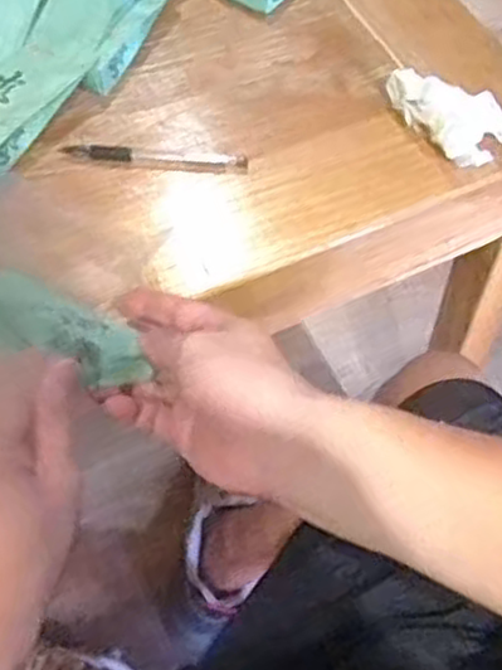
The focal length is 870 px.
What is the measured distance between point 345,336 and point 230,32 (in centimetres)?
76.8

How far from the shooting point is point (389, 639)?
0.545 m

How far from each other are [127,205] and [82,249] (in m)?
0.048

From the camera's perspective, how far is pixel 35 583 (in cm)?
40.5

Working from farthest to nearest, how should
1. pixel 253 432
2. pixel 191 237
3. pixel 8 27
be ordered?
pixel 8 27 → pixel 191 237 → pixel 253 432

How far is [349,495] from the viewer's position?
1.394 feet

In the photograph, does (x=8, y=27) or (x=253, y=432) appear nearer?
(x=253, y=432)

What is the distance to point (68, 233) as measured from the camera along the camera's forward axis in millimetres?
601

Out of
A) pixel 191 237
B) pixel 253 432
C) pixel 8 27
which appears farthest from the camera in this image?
pixel 8 27

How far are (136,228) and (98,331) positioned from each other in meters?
0.132

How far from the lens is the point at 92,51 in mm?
672

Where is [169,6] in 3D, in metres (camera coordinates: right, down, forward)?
(-0.069, -0.279, 0.742)

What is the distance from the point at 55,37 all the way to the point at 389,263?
12.26 inches

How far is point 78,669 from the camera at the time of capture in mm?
1008

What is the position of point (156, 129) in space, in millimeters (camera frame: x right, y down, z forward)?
(-72, -157, 665)

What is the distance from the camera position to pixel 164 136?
0.660 m

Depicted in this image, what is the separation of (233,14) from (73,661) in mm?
729

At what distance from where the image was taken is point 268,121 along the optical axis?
671mm

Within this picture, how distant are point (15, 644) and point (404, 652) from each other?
0.244 metres

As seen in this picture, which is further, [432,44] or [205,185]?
[432,44]

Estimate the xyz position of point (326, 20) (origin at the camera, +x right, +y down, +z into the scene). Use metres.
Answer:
(0.064, -0.266, 0.734)

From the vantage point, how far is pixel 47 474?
0.416m
